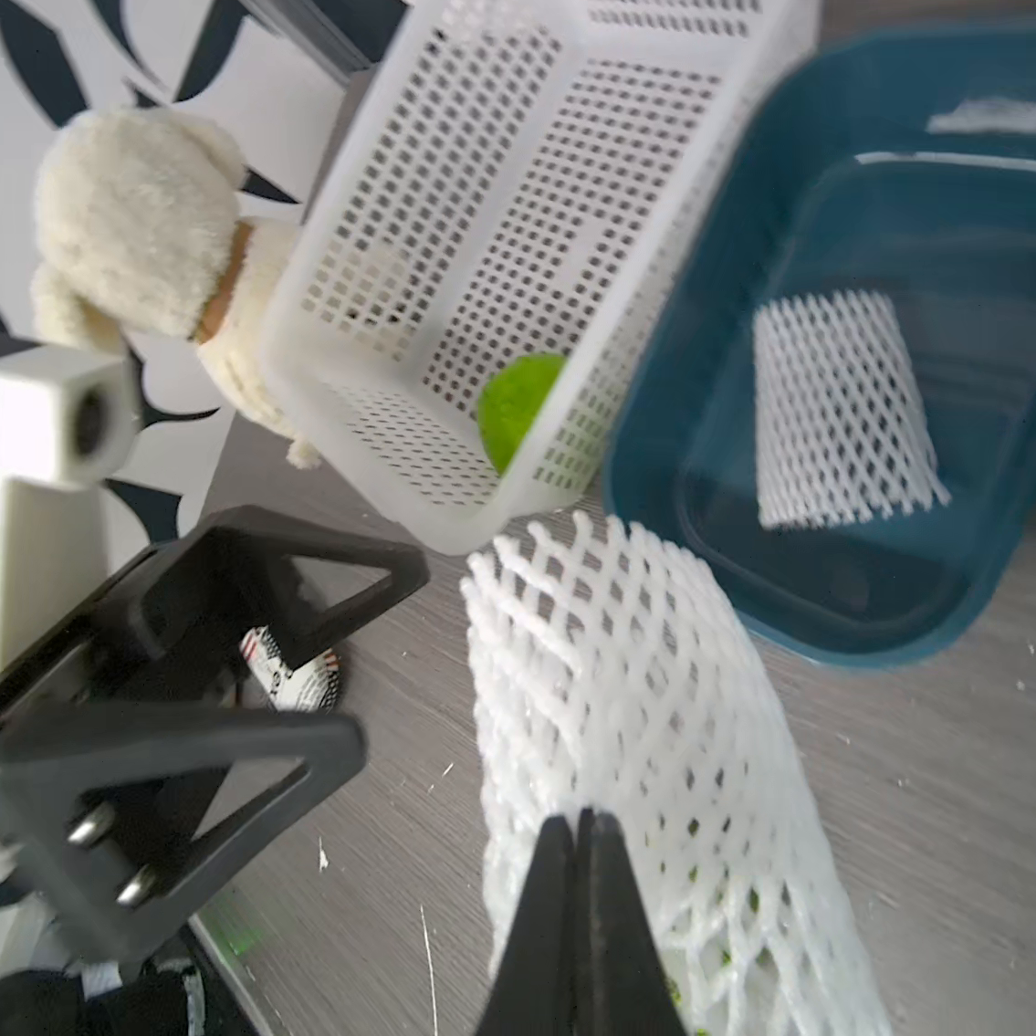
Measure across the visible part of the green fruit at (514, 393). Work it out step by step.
Real span ≈ 5.6 cm
Edges: (484, 448), (537, 354)
Span in pixels = √((537 - 484)² + (448 - 354)²) = 108 px
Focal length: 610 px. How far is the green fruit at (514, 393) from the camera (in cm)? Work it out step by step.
Distance from the camera = focal length × real span / span in pixels = 610 × 5.6 / 108 = 31.6 cm
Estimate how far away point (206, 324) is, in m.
0.410
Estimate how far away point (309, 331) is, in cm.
42.0
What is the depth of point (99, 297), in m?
0.372
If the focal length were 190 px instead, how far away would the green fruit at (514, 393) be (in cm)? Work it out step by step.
Distance from the camera = focal length × real span / span in pixels = 190 × 5.6 / 108 = 9.9 cm
